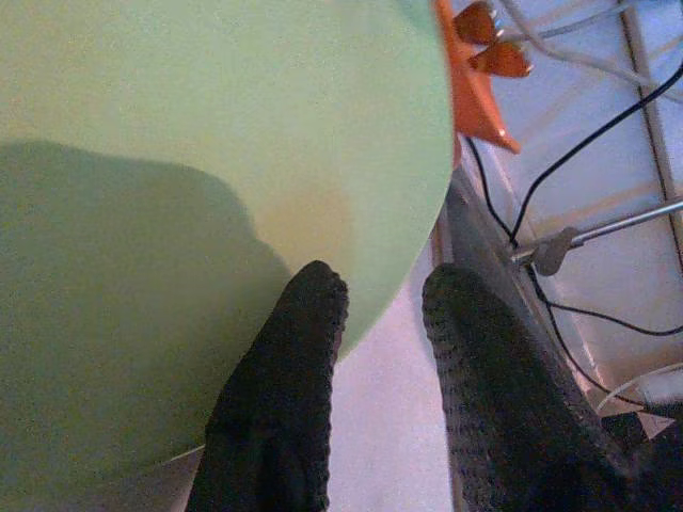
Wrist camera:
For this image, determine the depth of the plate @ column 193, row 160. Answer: about 3.9 inches
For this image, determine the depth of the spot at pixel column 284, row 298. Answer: about 3.2 inches
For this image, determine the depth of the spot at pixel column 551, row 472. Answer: about 2.1 inches
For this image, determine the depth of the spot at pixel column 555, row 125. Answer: about 19.6 inches
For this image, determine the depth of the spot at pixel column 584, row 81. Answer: about 18.2 inches
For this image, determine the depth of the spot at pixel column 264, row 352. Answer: about 2.7 inches
